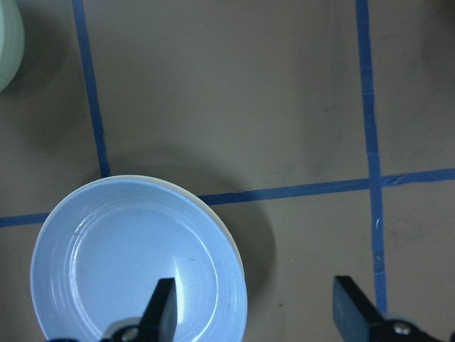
how much left or right till im lined up with the blue plate at x=125, y=231
Options: left: 10.9 cm | right: 10.9 cm
-> left: 10.9 cm
Estimate how much forward motion is left before the fingertips draw even with the blue plate at x=125, y=231.
Options: 14.5 cm | 22.7 cm | 55.6 cm | 35.5 cm
-> 14.5 cm
